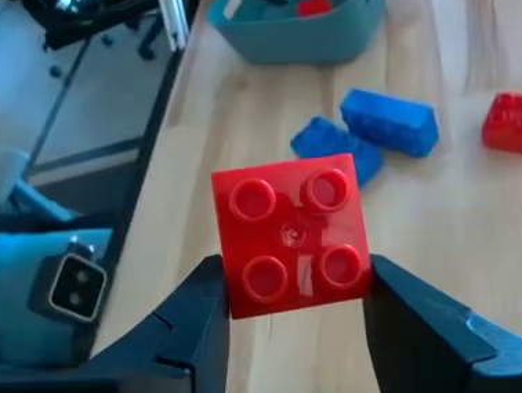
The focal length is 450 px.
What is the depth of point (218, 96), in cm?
44.7
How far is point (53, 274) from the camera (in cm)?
33.7
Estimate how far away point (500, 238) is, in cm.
25.8
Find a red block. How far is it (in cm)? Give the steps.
Location: (292, 241)
Edge pixels: (281, 162), (303, 307)
Apparent span = sqrt((303 - 281)^2 + (307 - 162)^2) = 147 px
Real span ≈ 3.1 cm
Distance from the camera = focal length * real span / apparent span = 450 * 3.1 / 147 = 9.5 cm
